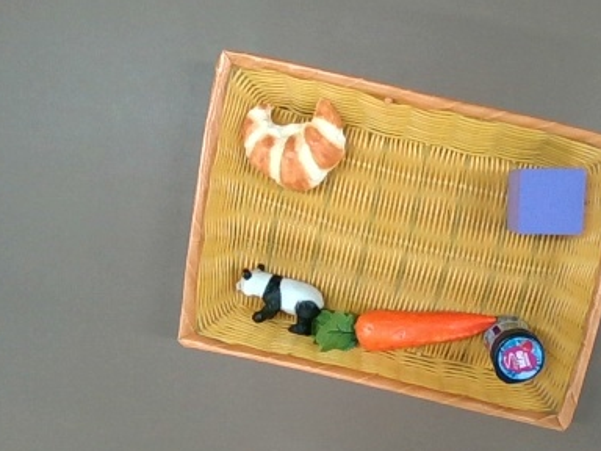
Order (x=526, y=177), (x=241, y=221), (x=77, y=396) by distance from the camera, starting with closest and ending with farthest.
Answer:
(x=526, y=177) < (x=241, y=221) < (x=77, y=396)

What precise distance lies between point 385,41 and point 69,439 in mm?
556

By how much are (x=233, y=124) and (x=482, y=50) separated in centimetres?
26.2

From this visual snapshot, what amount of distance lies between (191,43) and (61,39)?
13.7cm

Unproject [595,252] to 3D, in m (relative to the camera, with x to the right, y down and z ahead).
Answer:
(0.283, 0.025, 0.550)

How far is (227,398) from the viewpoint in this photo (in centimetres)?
67.1

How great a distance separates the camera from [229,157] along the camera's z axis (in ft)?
2.06

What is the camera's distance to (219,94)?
59.8 cm

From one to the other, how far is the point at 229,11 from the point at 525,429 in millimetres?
541

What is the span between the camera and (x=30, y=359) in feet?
2.32

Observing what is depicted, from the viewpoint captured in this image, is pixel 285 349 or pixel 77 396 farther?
pixel 77 396

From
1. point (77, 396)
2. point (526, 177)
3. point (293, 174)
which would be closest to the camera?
point (526, 177)

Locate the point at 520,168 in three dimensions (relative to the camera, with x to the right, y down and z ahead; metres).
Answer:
(0.205, -0.054, 0.551)

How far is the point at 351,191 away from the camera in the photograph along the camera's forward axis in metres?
0.64

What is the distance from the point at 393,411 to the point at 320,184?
0.843 feet

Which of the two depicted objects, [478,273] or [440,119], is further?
[478,273]

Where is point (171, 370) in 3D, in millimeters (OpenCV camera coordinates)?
(-140, 160, 681)

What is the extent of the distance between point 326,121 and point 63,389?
0.42 metres

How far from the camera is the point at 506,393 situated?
0.58 m

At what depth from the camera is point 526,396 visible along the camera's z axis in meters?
0.58

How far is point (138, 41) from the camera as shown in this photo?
0.68 metres

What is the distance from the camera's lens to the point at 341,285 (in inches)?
25.28
